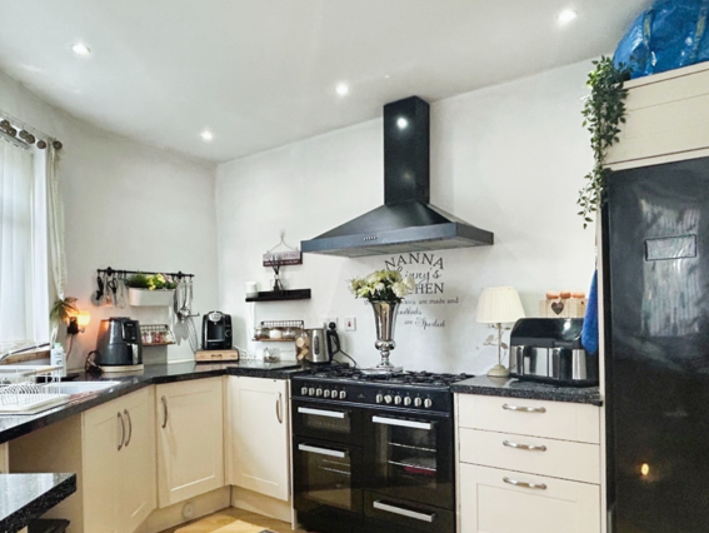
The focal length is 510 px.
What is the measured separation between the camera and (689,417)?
1824 mm

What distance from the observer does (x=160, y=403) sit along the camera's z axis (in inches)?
107

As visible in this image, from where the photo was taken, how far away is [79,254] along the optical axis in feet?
10.1

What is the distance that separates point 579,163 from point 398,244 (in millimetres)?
1012

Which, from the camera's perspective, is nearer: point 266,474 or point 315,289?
point 266,474

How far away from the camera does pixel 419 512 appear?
2.44 metres

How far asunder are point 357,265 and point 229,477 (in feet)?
5.17

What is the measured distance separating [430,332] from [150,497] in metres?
1.83

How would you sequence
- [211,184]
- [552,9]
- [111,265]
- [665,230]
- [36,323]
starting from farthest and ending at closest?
[211,184] → [111,265] → [36,323] → [552,9] → [665,230]

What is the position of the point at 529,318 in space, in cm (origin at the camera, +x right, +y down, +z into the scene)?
(87, 27, 262)

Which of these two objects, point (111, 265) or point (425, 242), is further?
point (111, 265)

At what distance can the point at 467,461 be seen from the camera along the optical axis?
2.32 metres

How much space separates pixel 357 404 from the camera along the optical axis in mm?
2652

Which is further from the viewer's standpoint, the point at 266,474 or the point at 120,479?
the point at 266,474

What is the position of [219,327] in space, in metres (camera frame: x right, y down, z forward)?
(-1.01, 0.46, 3.72)

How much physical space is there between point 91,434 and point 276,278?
1.91 meters

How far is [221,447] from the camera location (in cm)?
309

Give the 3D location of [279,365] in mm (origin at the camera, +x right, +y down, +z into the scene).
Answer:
(-503, 663, 3299)

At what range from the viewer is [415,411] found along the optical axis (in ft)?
8.10

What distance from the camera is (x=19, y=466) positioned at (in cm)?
197

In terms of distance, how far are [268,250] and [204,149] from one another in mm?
905

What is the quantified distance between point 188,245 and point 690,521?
3.39 metres

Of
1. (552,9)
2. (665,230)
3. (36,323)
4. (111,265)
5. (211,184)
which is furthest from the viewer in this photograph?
(211,184)
